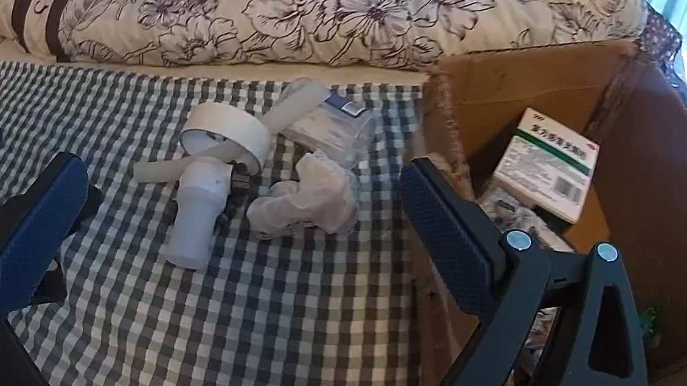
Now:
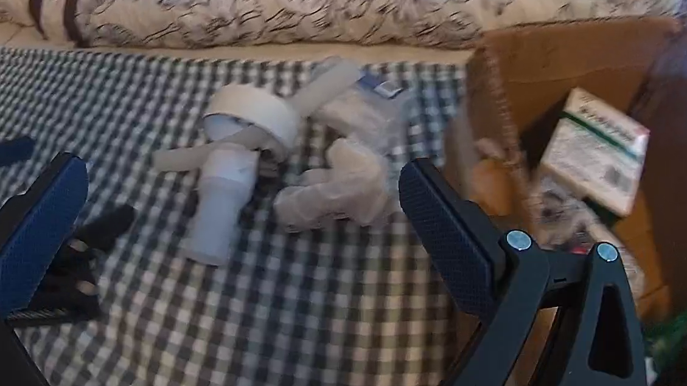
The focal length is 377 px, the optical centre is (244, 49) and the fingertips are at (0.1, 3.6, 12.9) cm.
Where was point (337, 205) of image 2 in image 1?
[306, 214]
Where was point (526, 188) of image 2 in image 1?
[473, 197]
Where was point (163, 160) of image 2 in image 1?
[143, 172]
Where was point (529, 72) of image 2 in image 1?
[482, 94]
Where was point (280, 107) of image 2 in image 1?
[254, 124]
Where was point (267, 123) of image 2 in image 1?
[242, 139]
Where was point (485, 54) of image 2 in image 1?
[438, 79]
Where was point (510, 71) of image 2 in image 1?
[464, 94]
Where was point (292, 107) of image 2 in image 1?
[264, 124]
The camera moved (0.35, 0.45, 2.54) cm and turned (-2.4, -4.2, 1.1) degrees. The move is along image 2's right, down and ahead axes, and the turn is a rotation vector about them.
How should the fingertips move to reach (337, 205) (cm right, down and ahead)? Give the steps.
Same point in image 1: (306, 214)
Lens distortion: too large to triangulate
Depth by eye ≈ 24.5 cm
Right of the camera ≈ 6.6 cm
Down from the camera ≈ 11.0 cm
Offset = (right, down, depth) − fingertips = (6.6, 11.0, 24.5) − (0.1, 3.6, 12.9) = (6.5, 7.4, 11.6) cm
Between the fingers? no
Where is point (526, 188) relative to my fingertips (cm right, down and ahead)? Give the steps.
Same point in image 1: (473, 197)
Lens distortion: too large to triangulate
Depth by eye ≈ 11.1 cm
Right of the camera ≈ 11.2 cm
Down from the camera ≈ 5.5 cm
Offset = (right, down, depth) − fingertips = (11.2, 5.5, 11.1) − (0.1, 3.6, 12.9) = (11.1, 1.9, -1.8) cm
Between the fingers? no
